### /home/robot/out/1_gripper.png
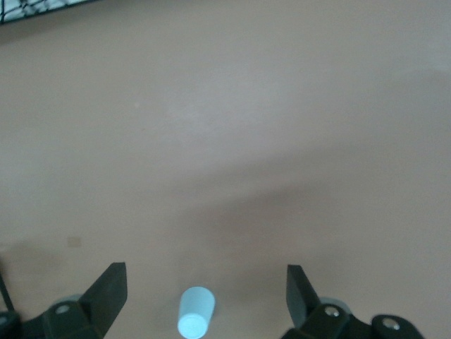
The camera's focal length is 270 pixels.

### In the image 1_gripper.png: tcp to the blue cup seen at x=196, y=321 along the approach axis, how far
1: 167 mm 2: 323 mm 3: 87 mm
2

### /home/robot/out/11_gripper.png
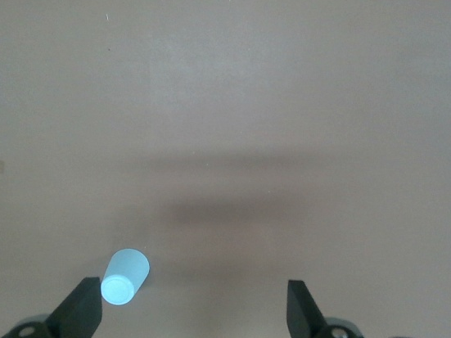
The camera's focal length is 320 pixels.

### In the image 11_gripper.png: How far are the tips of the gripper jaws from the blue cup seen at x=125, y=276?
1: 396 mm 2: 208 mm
1

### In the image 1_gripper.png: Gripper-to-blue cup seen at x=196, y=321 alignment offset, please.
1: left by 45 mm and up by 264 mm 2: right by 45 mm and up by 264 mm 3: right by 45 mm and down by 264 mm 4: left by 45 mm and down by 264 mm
4

